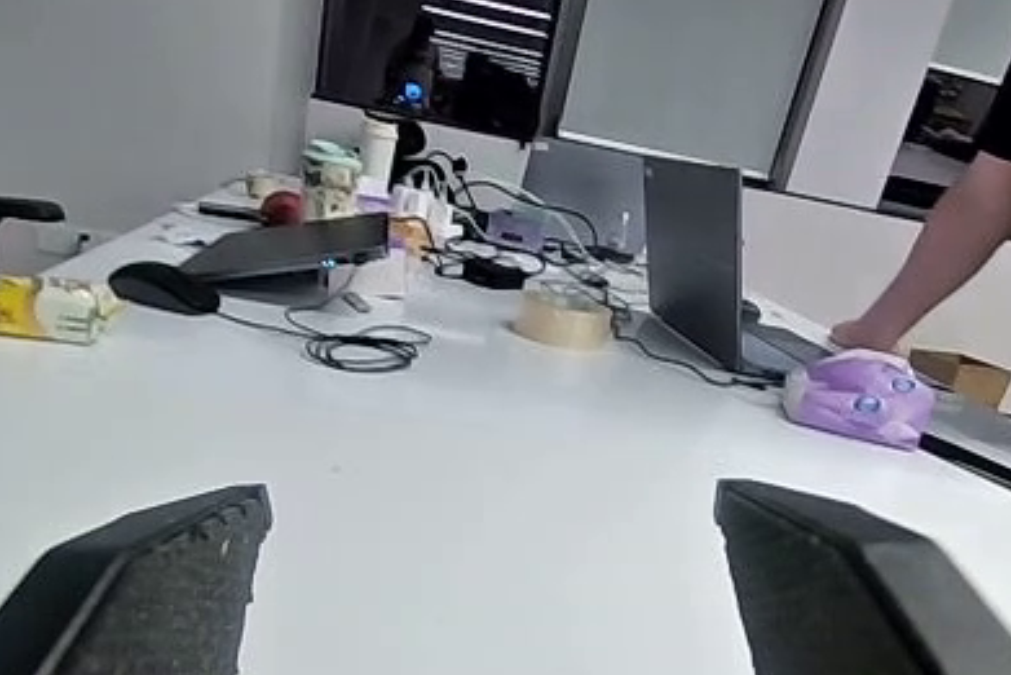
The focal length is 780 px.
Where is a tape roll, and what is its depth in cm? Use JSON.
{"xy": [564, 319], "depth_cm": 89.0}
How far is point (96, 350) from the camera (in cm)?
59.4
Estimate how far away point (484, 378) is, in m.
0.727
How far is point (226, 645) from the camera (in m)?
0.089
